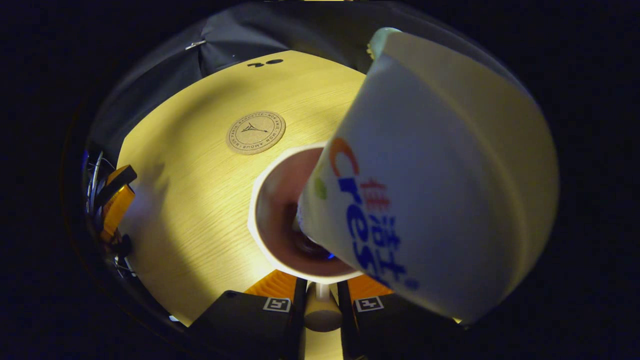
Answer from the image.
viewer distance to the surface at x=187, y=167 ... 196 millimetres.
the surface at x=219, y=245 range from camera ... 151 millimetres.
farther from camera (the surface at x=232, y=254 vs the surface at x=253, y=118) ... The surface at x=253, y=118.
